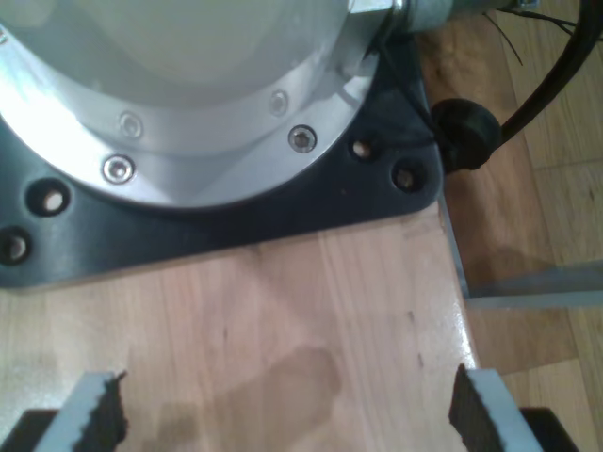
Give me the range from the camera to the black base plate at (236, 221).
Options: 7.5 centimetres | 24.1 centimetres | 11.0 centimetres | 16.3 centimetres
16.3 centimetres
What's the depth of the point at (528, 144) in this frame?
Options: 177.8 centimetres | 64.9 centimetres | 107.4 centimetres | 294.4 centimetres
107.4 centimetres
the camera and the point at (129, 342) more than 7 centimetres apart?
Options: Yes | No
Yes
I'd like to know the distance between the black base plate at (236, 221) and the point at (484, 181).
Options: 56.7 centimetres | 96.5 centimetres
96.5 centimetres
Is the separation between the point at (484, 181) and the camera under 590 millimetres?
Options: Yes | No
No
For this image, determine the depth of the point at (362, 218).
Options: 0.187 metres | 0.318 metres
0.187 metres
